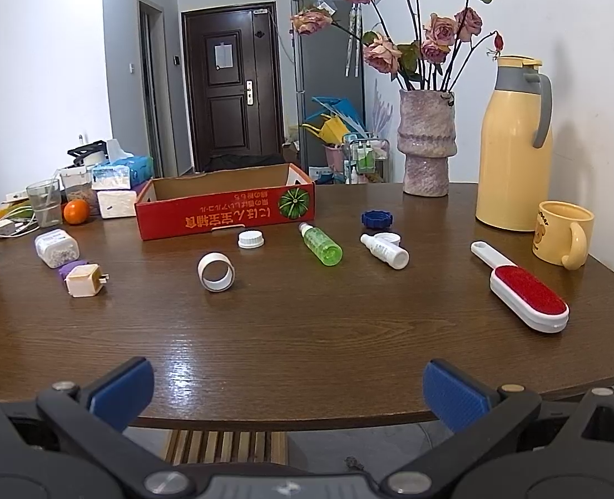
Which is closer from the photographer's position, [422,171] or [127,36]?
[422,171]

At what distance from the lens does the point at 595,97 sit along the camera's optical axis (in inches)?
23.17

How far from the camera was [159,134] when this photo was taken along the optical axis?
409.3 centimetres

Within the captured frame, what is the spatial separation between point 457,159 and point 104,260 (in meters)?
1.20

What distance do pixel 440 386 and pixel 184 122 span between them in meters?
5.17

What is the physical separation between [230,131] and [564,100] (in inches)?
185.43

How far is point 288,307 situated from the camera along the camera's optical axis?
483 millimetres

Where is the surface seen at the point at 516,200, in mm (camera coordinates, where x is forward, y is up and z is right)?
(666, 89, 371)

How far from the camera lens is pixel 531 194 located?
2.148 feet

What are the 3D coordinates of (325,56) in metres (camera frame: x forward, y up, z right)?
(3.161, 1.593, 0.159)

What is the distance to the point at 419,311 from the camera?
0.46 m

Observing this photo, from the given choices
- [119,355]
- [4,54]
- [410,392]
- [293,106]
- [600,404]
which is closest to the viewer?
[600,404]

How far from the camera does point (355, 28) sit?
3.05 meters

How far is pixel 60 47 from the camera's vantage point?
255.0 cm

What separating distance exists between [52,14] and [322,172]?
8.632ft

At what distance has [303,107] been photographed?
3343 millimetres

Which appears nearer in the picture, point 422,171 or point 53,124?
point 422,171
